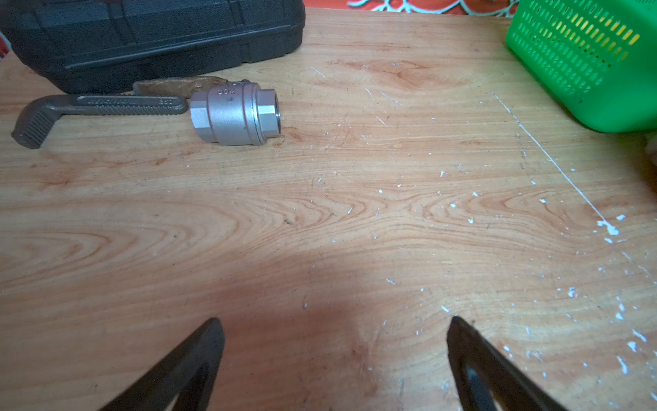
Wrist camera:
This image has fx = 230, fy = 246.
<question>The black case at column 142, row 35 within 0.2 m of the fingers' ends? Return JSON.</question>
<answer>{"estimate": false}</answer>
